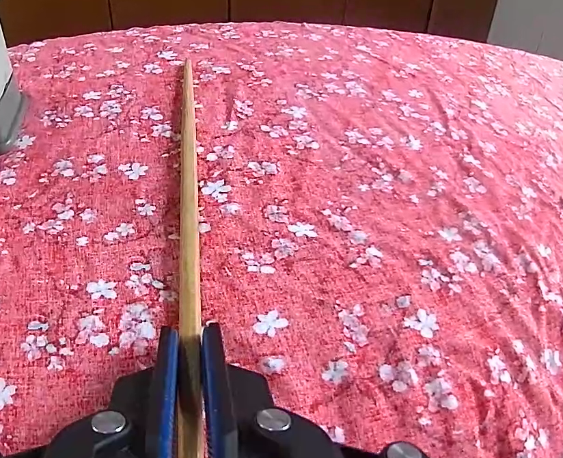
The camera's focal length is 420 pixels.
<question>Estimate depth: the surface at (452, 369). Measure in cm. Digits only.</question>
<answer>13.2</answer>
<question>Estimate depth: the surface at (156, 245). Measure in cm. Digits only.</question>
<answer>15.1</answer>
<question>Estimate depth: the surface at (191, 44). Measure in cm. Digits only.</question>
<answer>26.5</answer>
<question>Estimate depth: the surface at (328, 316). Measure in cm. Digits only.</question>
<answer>14.1</answer>
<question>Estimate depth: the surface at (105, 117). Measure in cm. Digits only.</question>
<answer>20.0</answer>
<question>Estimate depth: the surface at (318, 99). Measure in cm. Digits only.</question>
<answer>23.3</answer>
